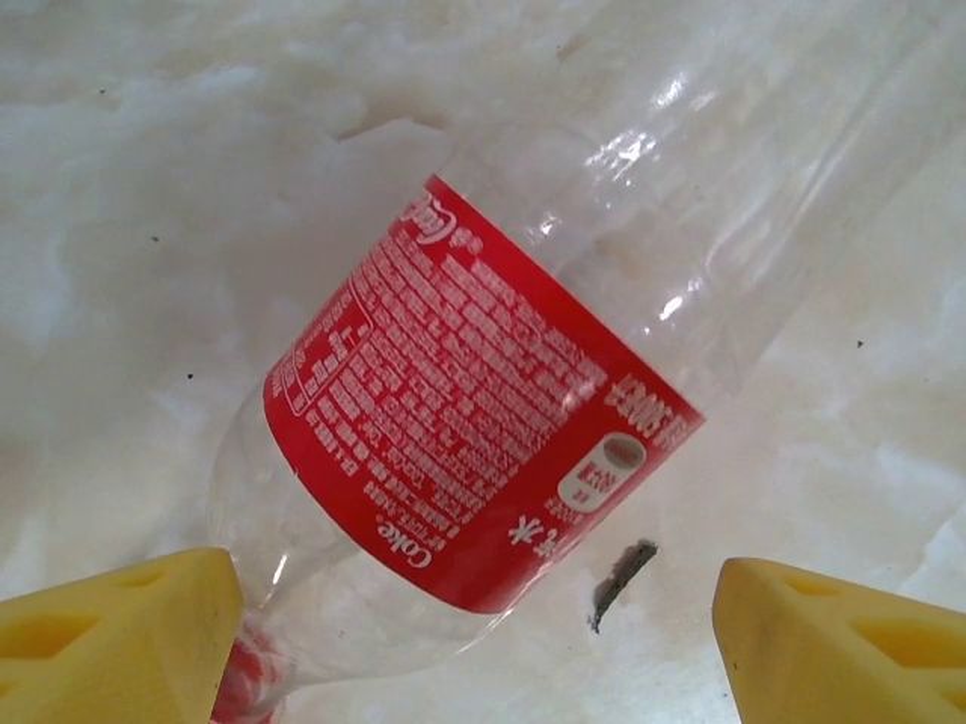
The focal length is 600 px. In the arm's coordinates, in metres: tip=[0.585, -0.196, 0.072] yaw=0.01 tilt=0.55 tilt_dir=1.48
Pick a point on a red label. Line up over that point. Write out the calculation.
Red label: pixel (455, 408)
Spot straight below the gripper: (478, 583)
Gap right in the image ≈ -0.004 m
Gap up in the image ≈ 0.028 m
Image right, in the arm's axes = (cos(yaw), sin(yaw)) = (cos(0.01), sin(0.01)) = (1.000, 0.010)
Image up, in the arm's axes = (-sin(yaw), cos(yaw)) = (-0.010, 1.000)
Move = gap right × image right + gap up × image up = -0.004 × (1.000, 0.010) + 0.028 × (-0.010, 1.000) = (-0.004, 0.028) m
New position = tip + move = (0.585, -0.196) + (-0.004, 0.028) = (0.581, -0.168) m
Distance to move = √((-0.004)² + 0.028²) = 0.028 m
Lined up before moving (within 0.02 m)? 0.028 ≥ 0.02, so no
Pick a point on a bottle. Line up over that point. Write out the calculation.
Bottle: pixel (645, 195)
Spot straight below the gripper: (478, 583)
Gap right in the image ≈ 0.045 m
Gap up in the image ≈ 0.083 m
Image right, in the arm's axes = (cos(yaw), sin(yaw)) = (cos(0.01), sin(0.01)) = (1.000, 0.010)
Image up, in the arm's axes = (-sin(yaw), cos(yaw)) = (-0.010, 1.000)
Move = gap right × image right + gap up × image up = 0.045 × (1.000, 0.010) + 0.083 × (-0.010, 1.000) = (0.044, 0.083) m
New position = tip + move = (0.585, -0.196) + (0.044, 0.083) = (0.629, -0.113) m
Distance to move = √(0.044² + 0.083²) = 0.094 m
Lined up before moving (within 0.02 m)? 0.094 ≥ 0.02, so no
